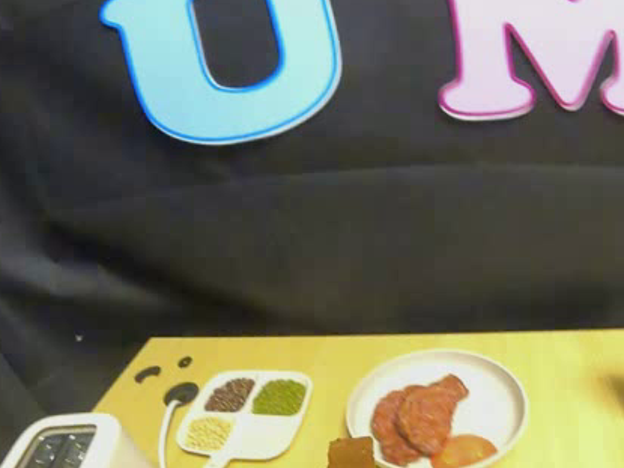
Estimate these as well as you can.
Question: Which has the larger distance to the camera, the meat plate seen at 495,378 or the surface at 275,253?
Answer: The surface at 275,253.

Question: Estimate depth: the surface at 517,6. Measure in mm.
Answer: 506 mm.

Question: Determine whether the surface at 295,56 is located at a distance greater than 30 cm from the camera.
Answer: Yep.

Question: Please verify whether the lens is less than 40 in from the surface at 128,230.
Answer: Yep.

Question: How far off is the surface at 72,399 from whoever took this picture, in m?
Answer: 0.964 m.

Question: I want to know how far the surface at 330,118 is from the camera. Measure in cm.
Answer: 63.2 cm.

